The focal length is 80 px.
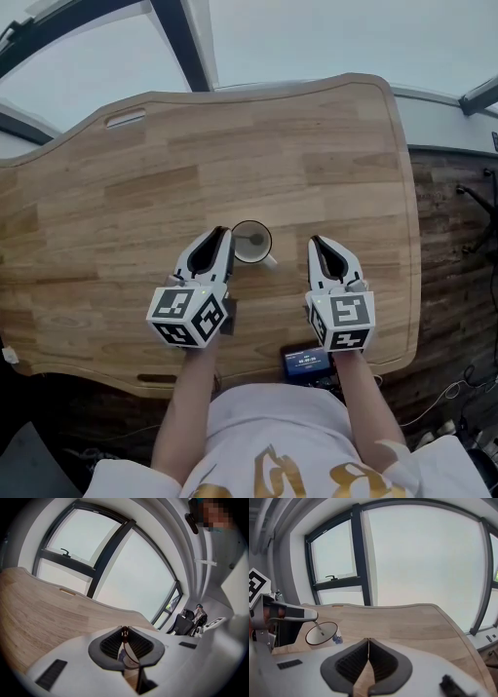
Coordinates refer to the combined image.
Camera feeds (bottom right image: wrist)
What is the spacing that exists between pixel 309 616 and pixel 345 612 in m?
0.305

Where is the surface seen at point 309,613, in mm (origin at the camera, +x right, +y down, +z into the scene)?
(-141, 35, 131)

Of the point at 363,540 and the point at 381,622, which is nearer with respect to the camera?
the point at 381,622

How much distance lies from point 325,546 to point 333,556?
0.747 ft

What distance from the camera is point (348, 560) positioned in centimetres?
84.1

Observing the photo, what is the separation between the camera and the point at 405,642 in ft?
0.655

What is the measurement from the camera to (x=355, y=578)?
0.812 m

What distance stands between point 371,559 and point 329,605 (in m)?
0.620

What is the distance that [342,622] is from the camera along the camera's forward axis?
33.1cm

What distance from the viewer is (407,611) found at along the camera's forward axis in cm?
37.4

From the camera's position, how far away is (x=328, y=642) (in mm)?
117

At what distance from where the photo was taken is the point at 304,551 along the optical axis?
818 mm

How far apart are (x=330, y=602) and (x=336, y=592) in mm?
238

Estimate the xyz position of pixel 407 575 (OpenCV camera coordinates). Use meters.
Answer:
(0.343, -0.228, 0.740)

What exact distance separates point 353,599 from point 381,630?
2.516 ft

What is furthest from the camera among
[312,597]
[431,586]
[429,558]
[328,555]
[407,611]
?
[312,597]

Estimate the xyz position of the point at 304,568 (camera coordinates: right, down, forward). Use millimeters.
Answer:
(-1039, -454, 864)

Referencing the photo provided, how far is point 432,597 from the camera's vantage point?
2.387 feet

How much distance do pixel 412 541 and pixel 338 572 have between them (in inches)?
36.73

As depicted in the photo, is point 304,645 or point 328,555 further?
point 328,555

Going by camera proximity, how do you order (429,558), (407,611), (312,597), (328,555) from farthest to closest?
(312,597) → (328,555) → (429,558) → (407,611)

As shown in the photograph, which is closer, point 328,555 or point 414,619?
point 414,619

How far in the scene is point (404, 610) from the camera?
1.275 ft
